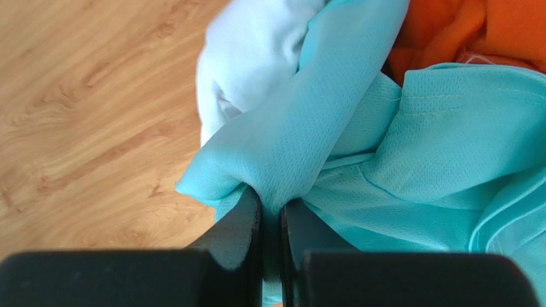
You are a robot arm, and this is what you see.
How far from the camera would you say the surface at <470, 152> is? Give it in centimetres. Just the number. 17.5
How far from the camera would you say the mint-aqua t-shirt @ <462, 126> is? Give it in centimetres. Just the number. 17.6
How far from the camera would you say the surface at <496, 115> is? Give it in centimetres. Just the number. 17.2
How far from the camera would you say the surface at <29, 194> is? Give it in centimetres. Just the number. 51.6
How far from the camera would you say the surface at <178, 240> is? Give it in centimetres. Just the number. 42.2
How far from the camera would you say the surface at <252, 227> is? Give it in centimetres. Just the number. 8.9
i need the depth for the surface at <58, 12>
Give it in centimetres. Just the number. 43.7
